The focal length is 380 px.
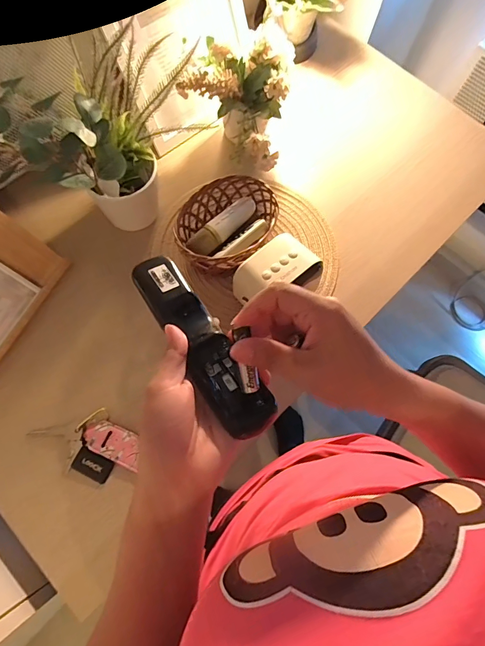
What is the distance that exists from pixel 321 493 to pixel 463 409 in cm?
13.0

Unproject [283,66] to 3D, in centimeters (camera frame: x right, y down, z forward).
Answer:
(6.1, -37.6, 55.2)

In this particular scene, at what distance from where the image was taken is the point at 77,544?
18.24 inches

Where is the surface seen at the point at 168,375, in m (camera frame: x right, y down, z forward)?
(-0.052, 0.037, 0.266)

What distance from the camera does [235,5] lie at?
593 millimetres

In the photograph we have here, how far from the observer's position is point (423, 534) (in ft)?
0.667

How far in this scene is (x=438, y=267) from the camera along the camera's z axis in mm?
1364

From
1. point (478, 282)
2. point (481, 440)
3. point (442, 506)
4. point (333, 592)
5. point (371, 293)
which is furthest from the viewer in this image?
point (478, 282)

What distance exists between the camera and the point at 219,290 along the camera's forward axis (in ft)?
1.875

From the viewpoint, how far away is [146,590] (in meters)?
0.245

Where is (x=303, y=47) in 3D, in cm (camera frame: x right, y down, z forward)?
(11.3, -51.3, 70.2)

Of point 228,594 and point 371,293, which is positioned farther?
point 371,293

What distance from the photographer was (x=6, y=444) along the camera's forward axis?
0.491m

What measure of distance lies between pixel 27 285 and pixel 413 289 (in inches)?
47.46

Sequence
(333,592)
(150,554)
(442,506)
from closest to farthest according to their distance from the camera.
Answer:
(333,592), (442,506), (150,554)

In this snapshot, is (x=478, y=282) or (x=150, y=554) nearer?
(x=150, y=554)

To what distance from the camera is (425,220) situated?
0.626 meters

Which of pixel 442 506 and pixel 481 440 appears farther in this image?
pixel 481 440

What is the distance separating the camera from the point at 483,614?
0.167 m

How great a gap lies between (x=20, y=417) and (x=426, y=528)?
1.628 feet

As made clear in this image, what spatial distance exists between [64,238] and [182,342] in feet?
1.277

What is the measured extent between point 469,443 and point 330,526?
123mm

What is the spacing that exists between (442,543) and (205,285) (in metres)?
0.444
